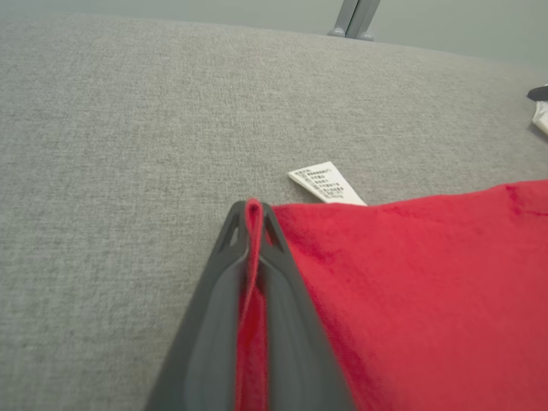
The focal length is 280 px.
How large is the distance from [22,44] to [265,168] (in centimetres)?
18.3

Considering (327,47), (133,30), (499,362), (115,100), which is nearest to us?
(499,362)

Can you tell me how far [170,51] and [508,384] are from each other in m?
0.24

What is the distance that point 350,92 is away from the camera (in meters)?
0.18

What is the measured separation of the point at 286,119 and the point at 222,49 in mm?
84

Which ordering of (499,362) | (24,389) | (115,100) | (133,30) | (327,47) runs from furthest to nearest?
(327,47) > (133,30) > (115,100) > (499,362) > (24,389)

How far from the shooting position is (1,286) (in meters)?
0.08

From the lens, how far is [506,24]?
0.61 m

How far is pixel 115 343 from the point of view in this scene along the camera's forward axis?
0.08 metres

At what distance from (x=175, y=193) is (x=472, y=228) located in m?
0.13

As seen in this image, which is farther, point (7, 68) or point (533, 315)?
point (7, 68)

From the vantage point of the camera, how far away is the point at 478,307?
111mm

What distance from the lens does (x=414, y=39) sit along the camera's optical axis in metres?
0.62

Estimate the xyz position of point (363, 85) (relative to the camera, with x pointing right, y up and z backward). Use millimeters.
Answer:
(62, 83, -194)

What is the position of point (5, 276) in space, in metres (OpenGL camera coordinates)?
(-0.090, -0.024, -0.082)

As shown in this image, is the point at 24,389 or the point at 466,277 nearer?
the point at 24,389

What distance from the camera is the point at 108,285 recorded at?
0.09m

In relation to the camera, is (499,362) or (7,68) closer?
(499,362)

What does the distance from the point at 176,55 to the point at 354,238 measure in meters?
0.16

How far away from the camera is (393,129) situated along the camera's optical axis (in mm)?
168

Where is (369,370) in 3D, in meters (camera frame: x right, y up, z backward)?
(0.031, -0.053, -0.093)

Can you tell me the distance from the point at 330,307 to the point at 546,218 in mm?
127

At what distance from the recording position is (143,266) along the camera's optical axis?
0.308ft
